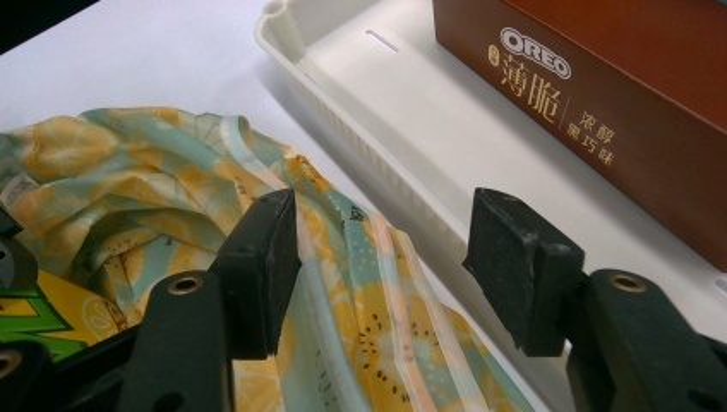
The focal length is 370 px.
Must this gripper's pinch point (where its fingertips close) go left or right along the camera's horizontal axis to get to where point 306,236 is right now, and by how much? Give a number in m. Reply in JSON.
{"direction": "left", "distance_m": 0.027}

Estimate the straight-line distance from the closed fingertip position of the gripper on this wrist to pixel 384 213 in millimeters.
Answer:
75

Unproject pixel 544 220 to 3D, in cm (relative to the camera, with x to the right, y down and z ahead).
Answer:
(4.0, 0.3, 8.1)

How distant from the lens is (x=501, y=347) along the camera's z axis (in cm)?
14.7

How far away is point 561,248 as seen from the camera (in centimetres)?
7.1

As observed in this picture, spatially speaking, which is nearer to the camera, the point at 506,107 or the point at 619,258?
the point at 619,258

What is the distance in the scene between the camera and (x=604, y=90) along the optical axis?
0.139 meters

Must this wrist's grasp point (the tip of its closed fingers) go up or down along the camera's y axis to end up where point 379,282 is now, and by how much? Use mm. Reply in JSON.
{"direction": "down", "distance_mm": 20}

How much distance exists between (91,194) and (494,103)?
0.672 ft

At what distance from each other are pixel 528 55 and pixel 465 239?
3.70 inches

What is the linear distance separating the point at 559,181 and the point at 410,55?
0.122 meters

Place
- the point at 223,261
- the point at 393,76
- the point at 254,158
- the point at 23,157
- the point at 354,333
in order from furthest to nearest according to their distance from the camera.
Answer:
the point at 393,76
the point at 23,157
the point at 254,158
the point at 354,333
the point at 223,261

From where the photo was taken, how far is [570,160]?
177mm

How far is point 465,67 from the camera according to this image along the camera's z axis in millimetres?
220

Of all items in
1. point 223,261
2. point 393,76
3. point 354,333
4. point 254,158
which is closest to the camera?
point 223,261

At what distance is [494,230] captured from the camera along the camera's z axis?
0.088 m

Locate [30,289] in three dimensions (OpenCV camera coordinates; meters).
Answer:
(-0.133, 0.033, 0.148)

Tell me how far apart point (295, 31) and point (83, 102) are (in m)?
0.197

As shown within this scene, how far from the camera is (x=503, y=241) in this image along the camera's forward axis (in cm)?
8.4

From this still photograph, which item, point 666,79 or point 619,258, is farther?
point 619,258

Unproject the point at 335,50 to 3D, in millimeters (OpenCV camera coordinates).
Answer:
(-19, -106, 256)

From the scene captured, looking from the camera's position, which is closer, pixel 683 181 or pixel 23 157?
pixel 683 181

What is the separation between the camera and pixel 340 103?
23.1cm

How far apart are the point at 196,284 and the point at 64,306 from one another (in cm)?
13.8

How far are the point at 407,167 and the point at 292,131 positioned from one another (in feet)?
0.261

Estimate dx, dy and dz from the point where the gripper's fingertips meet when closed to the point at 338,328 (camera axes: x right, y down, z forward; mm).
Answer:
(-16, 31, 0)

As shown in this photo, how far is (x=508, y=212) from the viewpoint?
0.086 m
